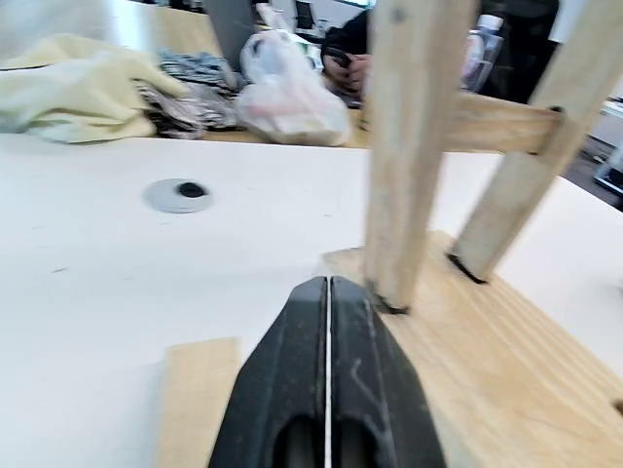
Q1. What distance separates the spot at pixel 61,102 from the camera?
A: 27.9 inches B: 11.7 inches C: 43.1 inches D: 18.1 inches
A1. B

Q2. What's the z-distance of the spot at pixel 30,283 from the camera?
A: 14.0 inches B: 2.0 inches C: 3.9 inches D: 7.4 inches
A2. D

Q3. Compute the depth of the spot at pixel 118,294 in camera coordinates.
A: 3.6 inches B: 7.7 inches
A3. B

Q4. From the camera, how far is the spot at pixel 290,79?
A: 17.6 inches B: 82.0 inches C: 8.1 inches D: 38.0 inches
A4. A

Q5. Depth reading at the spot at pixel 109,63?
A: 12.6 inches B: 6.3 inches
A5. A

